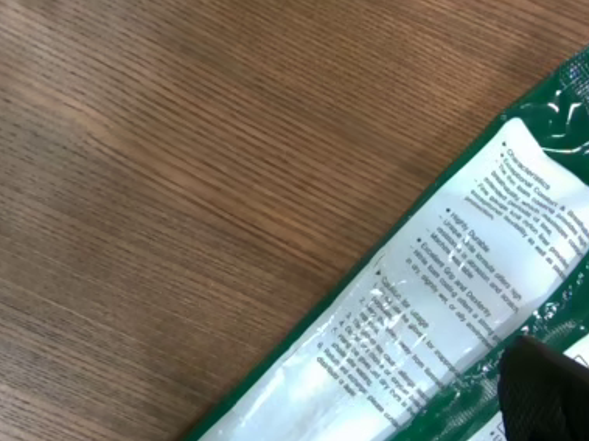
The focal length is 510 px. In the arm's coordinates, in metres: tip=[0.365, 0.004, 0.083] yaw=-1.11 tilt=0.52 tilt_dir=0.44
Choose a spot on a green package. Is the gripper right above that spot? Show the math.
Green package: pixel (563, 243)
Spot straight below the gripper: (229, 296)
Error right in the picture ≈ 0.118 m
Error up in the picture ≈ 0.022 m
Picture right, in the arm's axes = (cos(yaw), sin(yaw)) = (cos(-1.11), sin(-1.11)) = (0.445, -0.896)
Picture up, in the arm's axes = (-sin(yaw), cos(yaw)) = (0.896, 0.445)
Move = error right × picture right + error up × picture up = 0.118 × (0.445, -0.896) + 0.022 × (0.896, 0.445) = (0.072, -0.096) m
Goal = tip + move = (0.365, 0.004) + (0.072, -0.096) = (0.437, -0.092) m
Distance to move = √(0.072² + (-0.096)²) = 0.120 m
Lined up (within 0.02 m)? 0.120 ≥ 0.02, so no
